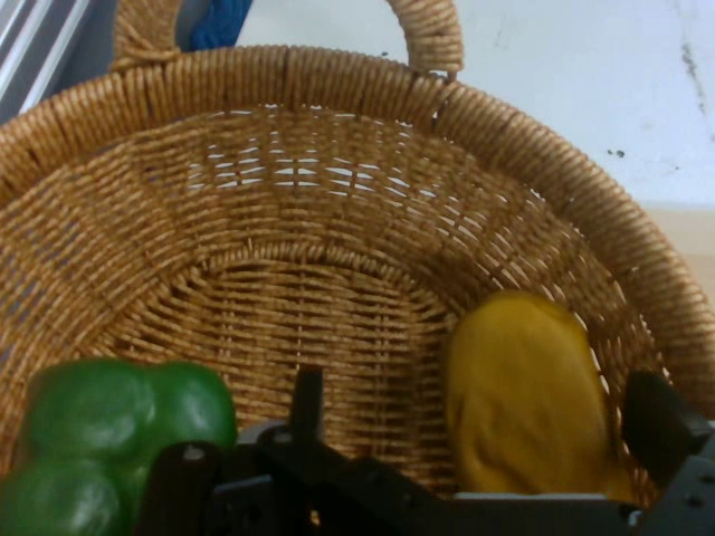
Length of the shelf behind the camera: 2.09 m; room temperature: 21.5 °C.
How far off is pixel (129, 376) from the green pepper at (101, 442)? about 0.7 inches
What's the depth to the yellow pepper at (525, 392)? about 7.7 inches
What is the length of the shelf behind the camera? 2.09 m
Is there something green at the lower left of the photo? Yes, there is a shiny green item at the lower left.
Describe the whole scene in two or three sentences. A round, woven brown basket fills most of the view, with a shiny green pepper-like item at the lower left and a dark yellow item at the right. Black gripper fingers reach in from the bottom edge. Behind the basket is a white surface with some dark marks, and a bit of something blue shows near the top.
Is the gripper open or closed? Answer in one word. Open
